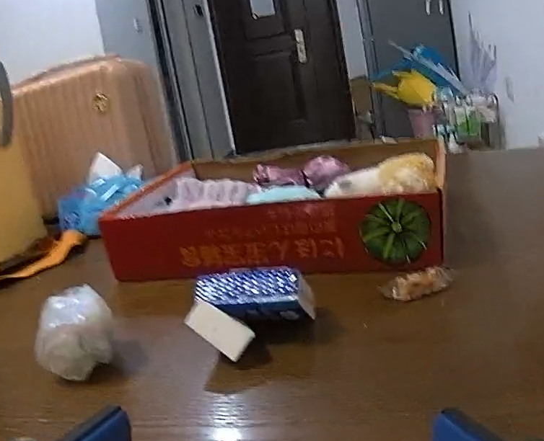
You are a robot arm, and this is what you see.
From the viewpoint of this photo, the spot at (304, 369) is 33 centimeters away.
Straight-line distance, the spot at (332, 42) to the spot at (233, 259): 465 centimeters.
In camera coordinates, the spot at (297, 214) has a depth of 45 centimeters.
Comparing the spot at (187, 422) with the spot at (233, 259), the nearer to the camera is the spot at (187, 422).
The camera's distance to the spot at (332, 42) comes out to 477 centimeters.
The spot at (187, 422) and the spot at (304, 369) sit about 8 centimeters from each other.
